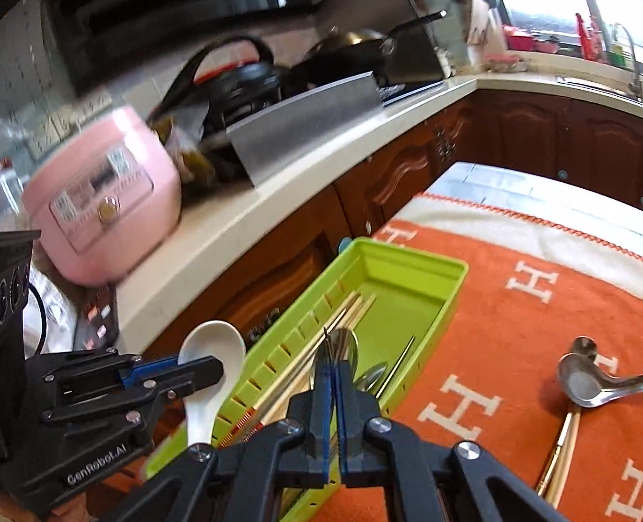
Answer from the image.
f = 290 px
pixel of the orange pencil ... no orange pencil in this image
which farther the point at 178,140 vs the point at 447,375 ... the point at 178,140
